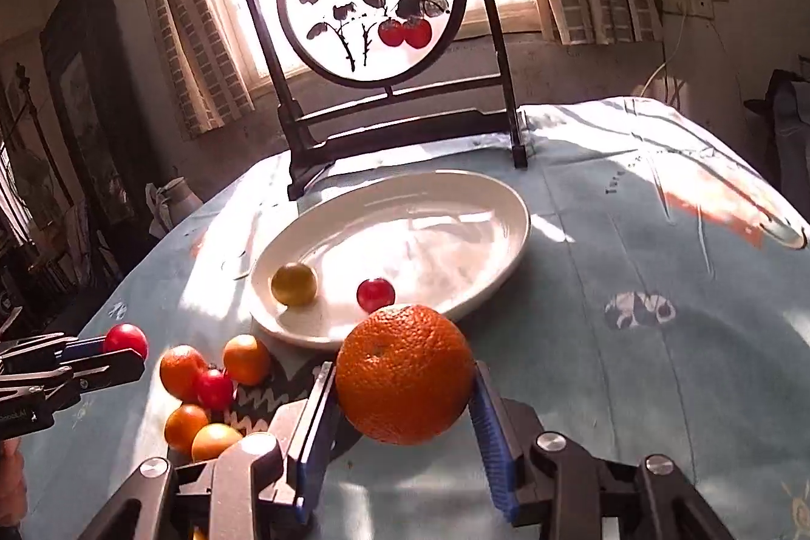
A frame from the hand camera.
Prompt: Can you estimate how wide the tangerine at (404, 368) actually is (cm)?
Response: roughly 4.1 cm

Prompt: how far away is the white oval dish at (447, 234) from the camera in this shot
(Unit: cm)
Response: roughly 35.4 cm

